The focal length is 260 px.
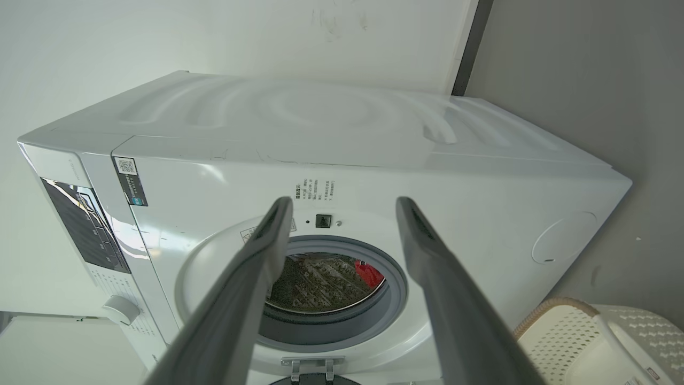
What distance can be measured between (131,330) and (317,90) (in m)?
0.649

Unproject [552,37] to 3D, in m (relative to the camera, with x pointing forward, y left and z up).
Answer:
(0.556, -0.460, 0.332)

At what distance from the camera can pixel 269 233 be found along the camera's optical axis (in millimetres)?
91

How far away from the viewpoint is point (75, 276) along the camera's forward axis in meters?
1.263

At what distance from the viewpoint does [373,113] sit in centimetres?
53.5

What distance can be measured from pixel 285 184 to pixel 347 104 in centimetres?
33.0

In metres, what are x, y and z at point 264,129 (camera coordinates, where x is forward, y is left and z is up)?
(0.392, 0.115, 0.090)

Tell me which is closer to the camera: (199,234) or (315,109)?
(199,234)

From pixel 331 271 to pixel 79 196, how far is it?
67.8 centimetres

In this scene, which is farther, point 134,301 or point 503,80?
point 503,80

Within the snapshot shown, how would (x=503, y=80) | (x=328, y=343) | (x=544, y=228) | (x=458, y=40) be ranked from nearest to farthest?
1. (x=544, y=228)
2. (x=328, y=343)
3. (x=503, y=80)
4. (x=458, y=40)

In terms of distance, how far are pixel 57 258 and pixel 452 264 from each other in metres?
1.828

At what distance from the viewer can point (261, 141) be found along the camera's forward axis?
356 millimetres

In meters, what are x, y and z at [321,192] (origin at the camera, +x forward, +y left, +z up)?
(0.334, 0.024, -0.003)

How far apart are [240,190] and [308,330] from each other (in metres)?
0.429

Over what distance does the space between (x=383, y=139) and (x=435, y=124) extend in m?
0.171

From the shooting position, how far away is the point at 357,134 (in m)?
0.419

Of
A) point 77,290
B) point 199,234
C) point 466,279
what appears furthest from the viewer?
point 77,290

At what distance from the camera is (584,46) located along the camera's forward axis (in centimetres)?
48.2

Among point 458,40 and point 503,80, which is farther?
point 458,40

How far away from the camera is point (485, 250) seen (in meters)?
0.421

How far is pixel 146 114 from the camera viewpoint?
392 mm

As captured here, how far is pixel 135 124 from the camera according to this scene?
0.356 meters
